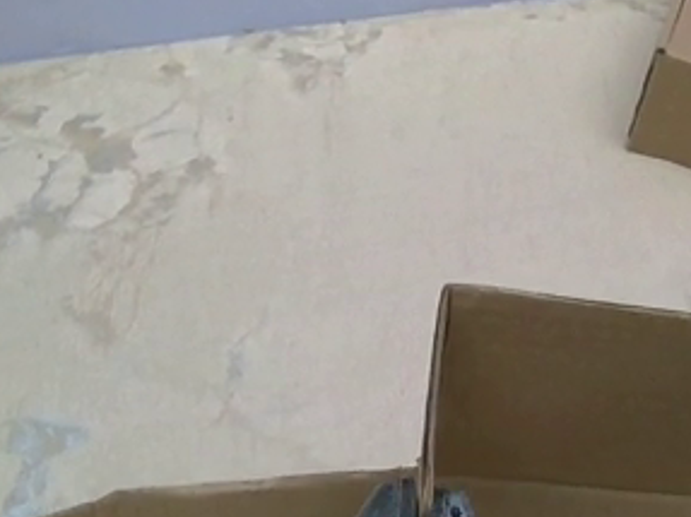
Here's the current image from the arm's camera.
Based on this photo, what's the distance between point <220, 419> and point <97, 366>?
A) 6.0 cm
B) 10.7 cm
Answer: A
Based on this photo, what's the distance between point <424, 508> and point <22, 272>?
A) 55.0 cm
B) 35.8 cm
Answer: B
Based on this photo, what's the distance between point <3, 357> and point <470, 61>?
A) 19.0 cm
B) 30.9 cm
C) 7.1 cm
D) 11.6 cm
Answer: B
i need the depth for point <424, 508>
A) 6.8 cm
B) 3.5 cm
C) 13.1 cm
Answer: C
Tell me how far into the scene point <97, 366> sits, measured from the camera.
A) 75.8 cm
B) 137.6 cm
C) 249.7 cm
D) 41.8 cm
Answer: D
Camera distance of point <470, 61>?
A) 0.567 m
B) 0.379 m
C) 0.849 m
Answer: A
